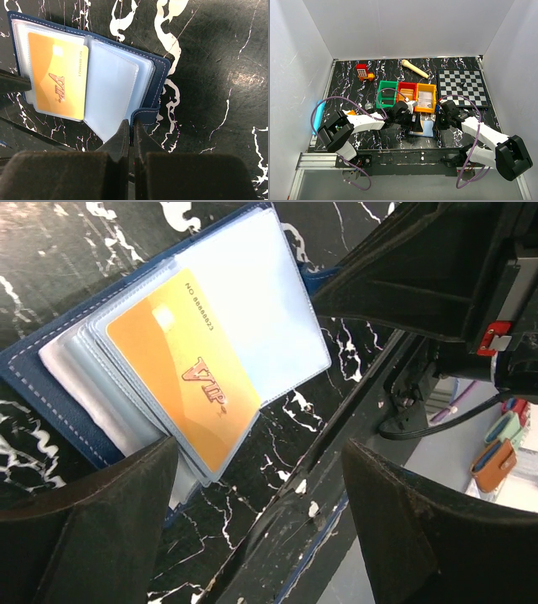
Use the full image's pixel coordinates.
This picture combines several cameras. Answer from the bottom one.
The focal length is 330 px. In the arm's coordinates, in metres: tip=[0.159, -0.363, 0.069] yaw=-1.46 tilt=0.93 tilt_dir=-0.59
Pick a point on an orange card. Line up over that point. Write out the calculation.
Orange card: at (181, 381)
Spot straight below the gripper: (226, 432)
Error right in the image ≈ -0.024 m
Error up in the image ≈ 0.029 m
Image right, in the arm's axes = (cos(yaw), sin(yaw)) = (cos(-1.46), sin(-1.46)) = (0.111, -0.994)
Image up, in the arm's axes = (-sin(yaw), cos(yaw)) = (0.994, 0.111)
Move = error right × image right + error up × image up = -0.024 × (0.111, -0.994) + 0.029 × (0.994, 0.111) = (0.026, 0.027) m
New position = tip + move = (0.159, -0.363) + (0.026, 0.027) = (0.185, -0.336) m
Length of the move = √(0.026² + 0.027²) = 0.037 m
Already lined up (within 0.02 m)? 0.037 ≥ 0.02, so no
